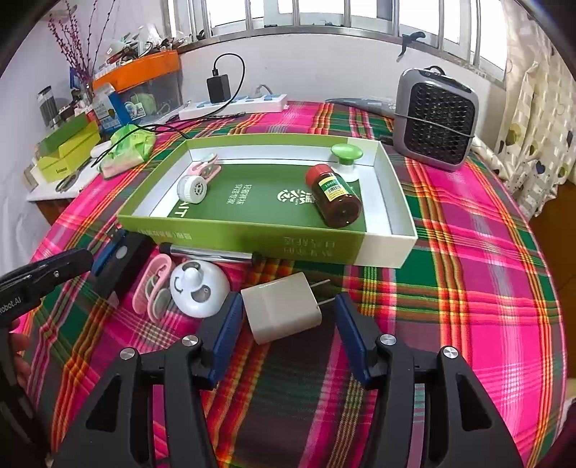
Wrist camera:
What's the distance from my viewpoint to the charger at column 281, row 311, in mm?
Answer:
Around 116 mm.
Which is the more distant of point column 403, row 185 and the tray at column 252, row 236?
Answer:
Point column 403, row 185.
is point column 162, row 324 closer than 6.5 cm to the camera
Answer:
No.
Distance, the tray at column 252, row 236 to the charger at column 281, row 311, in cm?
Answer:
Around 5.3 cm.
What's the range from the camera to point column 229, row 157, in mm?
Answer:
Around 256 mm.
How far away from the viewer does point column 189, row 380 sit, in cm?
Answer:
Around 5.6 cm.
